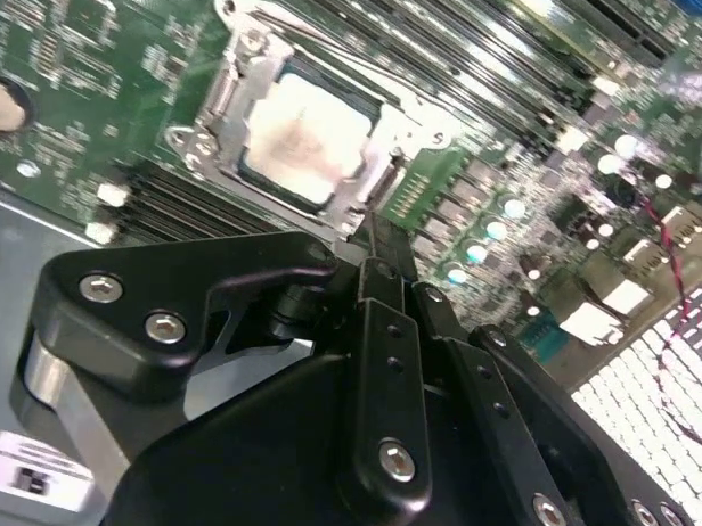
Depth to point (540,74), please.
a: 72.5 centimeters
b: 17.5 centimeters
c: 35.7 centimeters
b

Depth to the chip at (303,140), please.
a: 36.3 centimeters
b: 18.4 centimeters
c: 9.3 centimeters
b

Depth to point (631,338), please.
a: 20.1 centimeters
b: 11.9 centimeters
a

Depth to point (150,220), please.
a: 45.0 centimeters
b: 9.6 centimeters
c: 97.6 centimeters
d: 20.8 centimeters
d

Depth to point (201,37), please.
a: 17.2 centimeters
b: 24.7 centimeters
a

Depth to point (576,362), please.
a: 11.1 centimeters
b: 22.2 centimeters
b

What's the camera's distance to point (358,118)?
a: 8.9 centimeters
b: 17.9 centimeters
b

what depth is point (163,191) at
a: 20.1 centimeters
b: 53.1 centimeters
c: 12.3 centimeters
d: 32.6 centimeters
a

